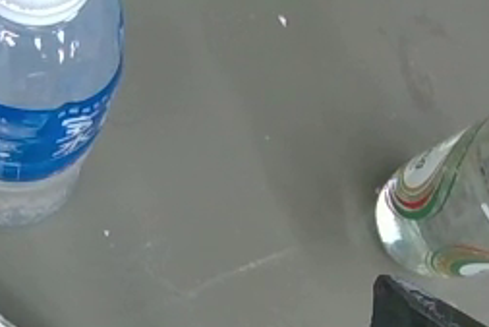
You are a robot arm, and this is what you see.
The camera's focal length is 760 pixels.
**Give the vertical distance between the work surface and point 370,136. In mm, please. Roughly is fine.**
0 mm

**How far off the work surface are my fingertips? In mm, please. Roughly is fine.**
216 mm

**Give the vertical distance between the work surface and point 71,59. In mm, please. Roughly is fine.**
172 mm

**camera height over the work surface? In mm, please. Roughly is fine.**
363 mm

